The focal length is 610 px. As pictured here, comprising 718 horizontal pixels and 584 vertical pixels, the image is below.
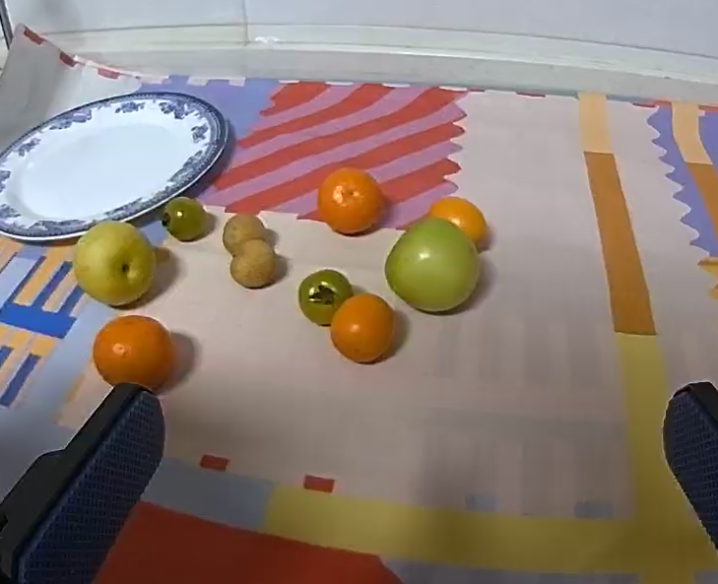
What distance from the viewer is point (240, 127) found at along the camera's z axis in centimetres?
50.2

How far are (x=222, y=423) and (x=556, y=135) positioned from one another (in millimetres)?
347

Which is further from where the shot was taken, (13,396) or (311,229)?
(311,229)

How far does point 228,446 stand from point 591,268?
0.233 meters

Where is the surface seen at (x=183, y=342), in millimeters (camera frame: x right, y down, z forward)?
(-97, 29, 327)

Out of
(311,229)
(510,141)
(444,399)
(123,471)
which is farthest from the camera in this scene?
(510,141)

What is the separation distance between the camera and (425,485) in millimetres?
258

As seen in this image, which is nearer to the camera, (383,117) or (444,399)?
(444,399)

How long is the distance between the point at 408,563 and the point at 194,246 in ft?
0.802

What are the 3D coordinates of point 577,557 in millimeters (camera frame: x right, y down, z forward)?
(87, 114, 224)

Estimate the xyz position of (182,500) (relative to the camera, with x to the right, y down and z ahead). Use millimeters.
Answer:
(-80, 95, 256)

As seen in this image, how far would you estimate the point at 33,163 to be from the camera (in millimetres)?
472

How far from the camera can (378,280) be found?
35.7 cm

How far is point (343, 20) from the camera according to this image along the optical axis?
50.8 centimetres

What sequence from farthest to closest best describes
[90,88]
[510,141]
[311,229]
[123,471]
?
[90,88] → [510,141] → [311,229] → [123,471]

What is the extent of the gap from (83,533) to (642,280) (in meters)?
0.339

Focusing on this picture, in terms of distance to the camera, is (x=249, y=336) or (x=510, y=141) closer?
(x=249, y=336)

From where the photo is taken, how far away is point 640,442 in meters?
0.261

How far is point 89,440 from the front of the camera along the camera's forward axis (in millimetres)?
89

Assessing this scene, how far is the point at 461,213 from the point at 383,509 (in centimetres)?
18.3

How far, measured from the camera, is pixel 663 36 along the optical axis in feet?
1.469

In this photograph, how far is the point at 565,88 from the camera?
49.0cm

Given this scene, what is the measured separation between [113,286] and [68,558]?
27.0 cm
